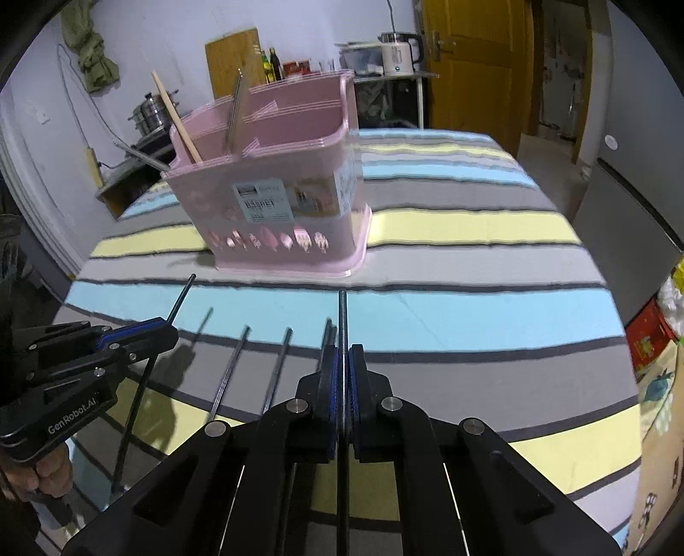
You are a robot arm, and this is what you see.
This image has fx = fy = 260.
the camera and the basket located at (274, 188) less than 30cm apart?
Answer: Yes
the camera and the wooden chopstick located at (175, 116) less than 30cm apart?
Answer: Yes
the camera and point (257, 81) less than 300cm apart?
Answer: Yes
